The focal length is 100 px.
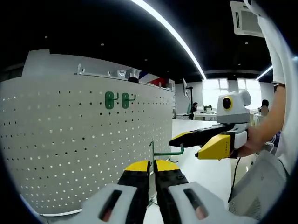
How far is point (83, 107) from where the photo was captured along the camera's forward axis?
7.11 inches

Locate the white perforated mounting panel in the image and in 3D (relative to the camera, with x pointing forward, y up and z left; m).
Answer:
[70,149], at (0.151, -0.077, 0.176)

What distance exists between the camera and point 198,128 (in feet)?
3.957

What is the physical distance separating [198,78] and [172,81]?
1586 millimetres

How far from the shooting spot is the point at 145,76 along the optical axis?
164.31 inches

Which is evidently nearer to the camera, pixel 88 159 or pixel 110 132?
pixel 88 159

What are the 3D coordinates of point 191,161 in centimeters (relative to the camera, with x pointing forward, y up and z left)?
(45.5, -25.8, -22.1)

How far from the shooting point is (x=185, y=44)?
6.527ft

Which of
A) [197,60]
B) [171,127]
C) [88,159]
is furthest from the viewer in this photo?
[197,60]

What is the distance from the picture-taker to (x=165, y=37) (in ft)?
6.610

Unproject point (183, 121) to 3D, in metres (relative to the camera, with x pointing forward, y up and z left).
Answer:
(1.879, -0.136, -0.655)

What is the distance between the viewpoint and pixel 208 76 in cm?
465.0

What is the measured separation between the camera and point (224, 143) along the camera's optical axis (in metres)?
0.090

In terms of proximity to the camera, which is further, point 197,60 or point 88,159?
point 197,60

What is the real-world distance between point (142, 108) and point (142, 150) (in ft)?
0.483

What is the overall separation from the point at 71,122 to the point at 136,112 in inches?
7.71

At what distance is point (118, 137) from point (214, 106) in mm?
5790

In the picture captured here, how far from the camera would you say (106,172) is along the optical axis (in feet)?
0.726
